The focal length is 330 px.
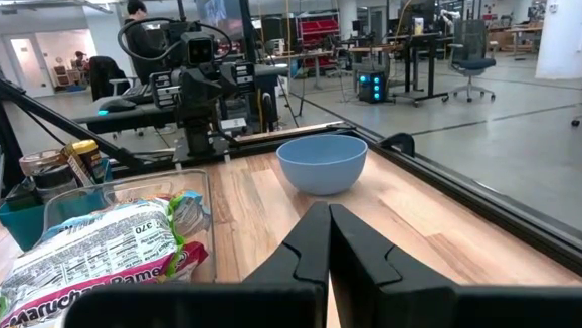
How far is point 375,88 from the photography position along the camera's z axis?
499.2cm

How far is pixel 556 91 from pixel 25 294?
5.981 m

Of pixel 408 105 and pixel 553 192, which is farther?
pixel 408 105

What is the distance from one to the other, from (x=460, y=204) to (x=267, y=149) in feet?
1.438

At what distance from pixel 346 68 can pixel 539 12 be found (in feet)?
9.866

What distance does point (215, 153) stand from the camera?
28.90 inches

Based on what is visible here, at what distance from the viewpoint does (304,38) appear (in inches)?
210.24

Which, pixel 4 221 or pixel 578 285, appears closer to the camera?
pixel 578 285

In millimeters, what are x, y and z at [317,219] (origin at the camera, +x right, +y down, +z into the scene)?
(7, 15, 88)

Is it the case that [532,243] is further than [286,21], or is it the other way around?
[286,21]

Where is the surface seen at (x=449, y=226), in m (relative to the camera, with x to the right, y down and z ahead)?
(0.206, 0.081, 0.418)

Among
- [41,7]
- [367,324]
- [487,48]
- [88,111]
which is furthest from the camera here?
[487,48]

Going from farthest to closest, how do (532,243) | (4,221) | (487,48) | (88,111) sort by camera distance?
(487,48) → (88,111) → (4,221) → (532,243)

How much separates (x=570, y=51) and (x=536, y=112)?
4.931ft

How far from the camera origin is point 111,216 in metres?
0.275

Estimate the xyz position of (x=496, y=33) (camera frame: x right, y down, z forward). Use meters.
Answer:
(3.319, -2.107, 5.145)

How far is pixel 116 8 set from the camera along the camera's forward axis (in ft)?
14.778

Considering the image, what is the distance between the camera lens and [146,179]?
0.675 m

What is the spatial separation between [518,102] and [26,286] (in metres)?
5.243

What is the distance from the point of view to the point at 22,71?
4.489 m

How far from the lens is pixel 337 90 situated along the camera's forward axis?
19.734ft

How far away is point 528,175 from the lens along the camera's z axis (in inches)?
95.18

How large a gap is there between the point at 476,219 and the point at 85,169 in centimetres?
60.4
